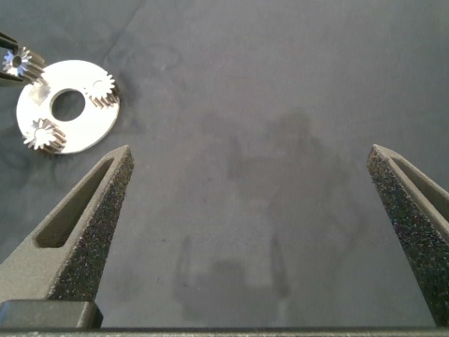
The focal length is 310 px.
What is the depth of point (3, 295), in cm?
6.6
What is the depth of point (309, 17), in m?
0.458
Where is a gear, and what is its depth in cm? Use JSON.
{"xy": [44, 136], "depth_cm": 40.2}
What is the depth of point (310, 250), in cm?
36.7
